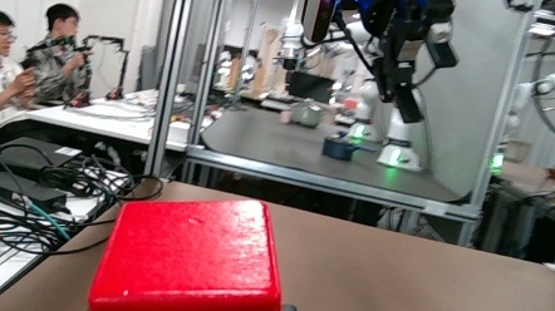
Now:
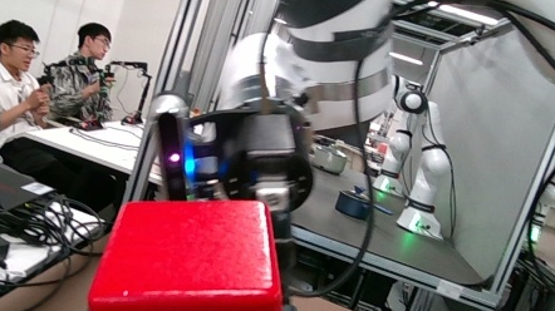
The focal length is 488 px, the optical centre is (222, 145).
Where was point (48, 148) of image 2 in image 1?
[49, 126]
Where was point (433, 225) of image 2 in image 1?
[412, 158]
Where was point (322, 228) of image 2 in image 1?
[314, 168]
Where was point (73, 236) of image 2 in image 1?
[112, 187]
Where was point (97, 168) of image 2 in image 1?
[101, 139]
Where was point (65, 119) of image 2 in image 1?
[48, 103]
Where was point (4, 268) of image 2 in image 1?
[69, 214]
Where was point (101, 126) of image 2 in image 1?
[89, 102]
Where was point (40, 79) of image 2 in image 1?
[23, 63]
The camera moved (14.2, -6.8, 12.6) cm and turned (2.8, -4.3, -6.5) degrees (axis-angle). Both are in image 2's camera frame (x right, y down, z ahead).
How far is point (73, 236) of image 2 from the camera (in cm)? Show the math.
In image 1: (112, 187)
Lens distortion: small
Without the rotation = (112, 187) rotated by (-2.8, 4.3, 6.5) degrees = (144, 200)
Shift in x = 144 - 73 = 71 px
Pixels from centre = 144 - 222 = -78 px
Depth = (focal length × move right - pixels from centre × move ahead) / shift = (488 × 14.2 - (-78) × 12.6) / 71 = (6929.6 - (-982.8)) / 71 = 7912.4 / 71 = 111.4 cm
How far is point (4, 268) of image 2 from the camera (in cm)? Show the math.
In image 1: (69, 214)
Lens distortion: small
Without the rotation = (69, 214) rotated by (-2.8, 4.3, 6.5) degrees = (99, 221)
Shift in x = 99 - 4 = 95 px
Pixels from centre = 99 - 222 = -123 px
Depth = (focal length × move right - pixels from centre × move ahead) / shift = (488 × 14.2 - (-123) × 12.6) / 95 = (6929.6 - (-1549.8)) / 95 = 8479.4 / 95 = 89.3 cm
